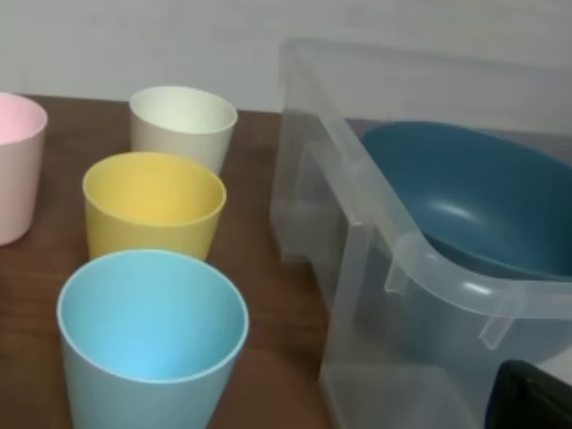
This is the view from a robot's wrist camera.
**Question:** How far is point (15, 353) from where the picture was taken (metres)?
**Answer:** approx. 0.297 m

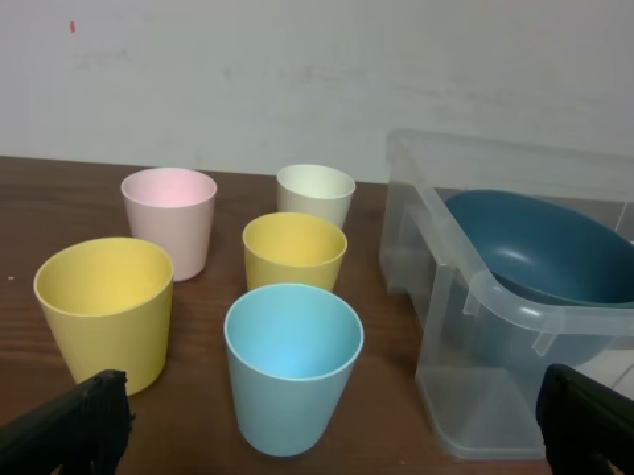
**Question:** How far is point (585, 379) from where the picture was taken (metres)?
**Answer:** approx. 0.081 m

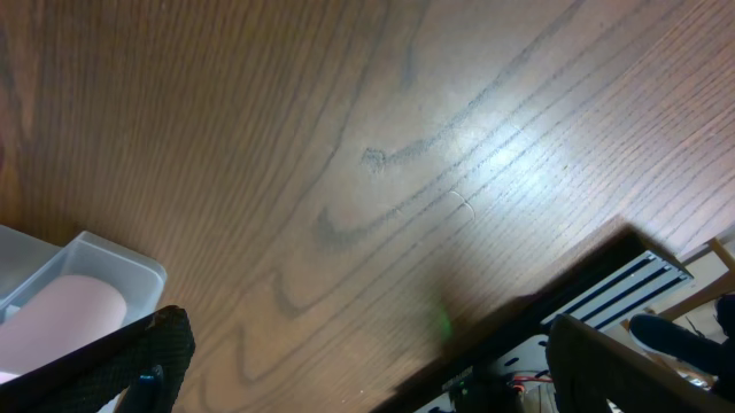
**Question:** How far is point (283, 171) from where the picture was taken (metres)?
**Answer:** approx. 0.243 m

